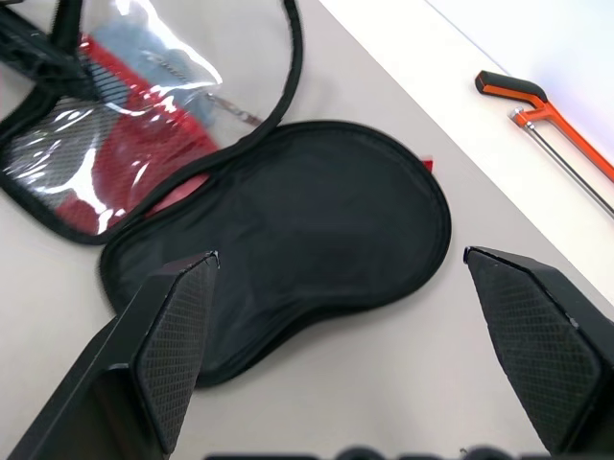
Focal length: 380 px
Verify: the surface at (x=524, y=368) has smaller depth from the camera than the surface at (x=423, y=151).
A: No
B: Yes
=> B
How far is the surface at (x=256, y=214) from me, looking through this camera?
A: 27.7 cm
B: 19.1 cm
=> A
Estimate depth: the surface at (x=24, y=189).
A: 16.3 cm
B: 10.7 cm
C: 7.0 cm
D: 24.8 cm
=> D
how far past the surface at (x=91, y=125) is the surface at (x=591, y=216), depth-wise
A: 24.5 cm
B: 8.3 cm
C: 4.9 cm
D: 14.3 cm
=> D
